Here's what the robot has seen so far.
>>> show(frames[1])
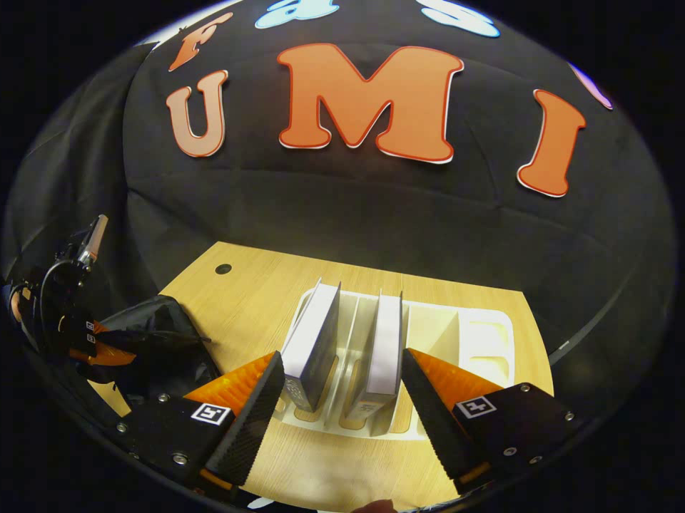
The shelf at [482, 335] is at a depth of 299 mm.
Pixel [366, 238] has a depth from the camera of 614 mm.
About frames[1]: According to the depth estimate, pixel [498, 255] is 519 mm from the camera.
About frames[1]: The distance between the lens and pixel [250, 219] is 666 mm.
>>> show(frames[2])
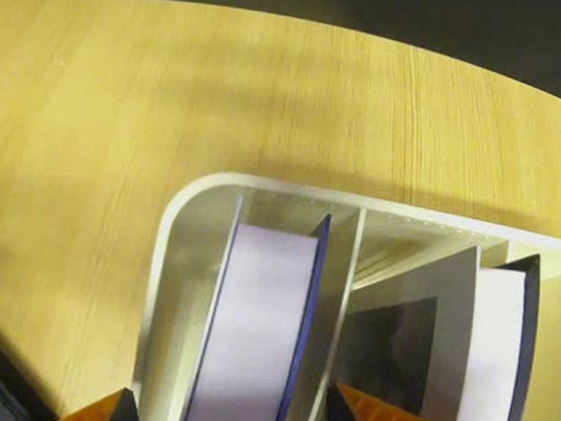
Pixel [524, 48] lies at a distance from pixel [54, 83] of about 516 mm.
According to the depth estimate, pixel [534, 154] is 431 mm from the camera.
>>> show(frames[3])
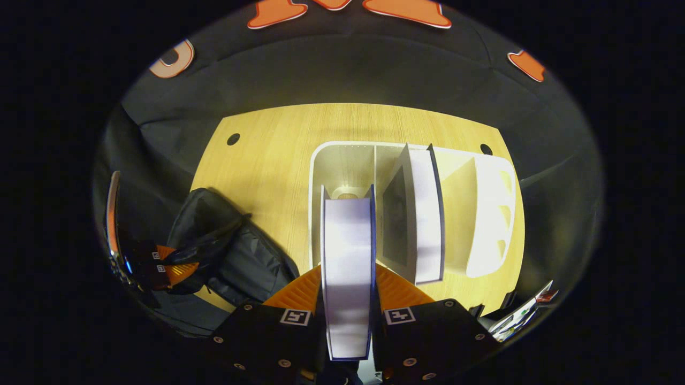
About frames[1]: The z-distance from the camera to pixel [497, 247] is 507 mm.
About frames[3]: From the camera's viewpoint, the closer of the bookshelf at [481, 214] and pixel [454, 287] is the bookshelf at [481, 214].
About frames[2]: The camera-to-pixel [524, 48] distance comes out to 383 mm.
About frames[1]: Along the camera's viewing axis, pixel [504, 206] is 430 mm out.
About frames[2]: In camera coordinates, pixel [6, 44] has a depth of 417 mm.
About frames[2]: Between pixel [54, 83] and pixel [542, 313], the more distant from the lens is pixel [54, 83].
